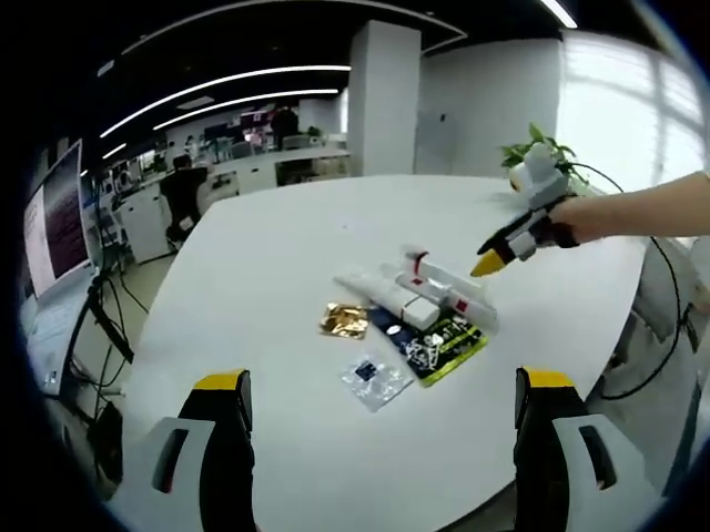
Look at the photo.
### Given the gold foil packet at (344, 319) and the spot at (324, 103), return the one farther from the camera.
The spot at (324, 103)

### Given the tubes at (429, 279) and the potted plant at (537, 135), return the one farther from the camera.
The potted plant

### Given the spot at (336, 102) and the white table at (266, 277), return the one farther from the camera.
The spot at (336, 102)

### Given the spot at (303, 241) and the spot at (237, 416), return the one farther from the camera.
The spot at (303, 241)

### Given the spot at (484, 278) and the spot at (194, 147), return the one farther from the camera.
The spot at (194, 147)

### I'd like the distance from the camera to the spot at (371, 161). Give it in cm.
264.1 centimetres

